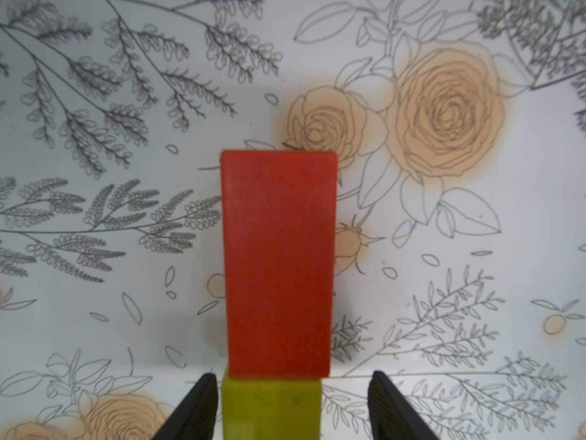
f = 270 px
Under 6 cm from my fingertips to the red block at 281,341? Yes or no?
Yes

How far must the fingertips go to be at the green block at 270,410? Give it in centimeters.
1.9

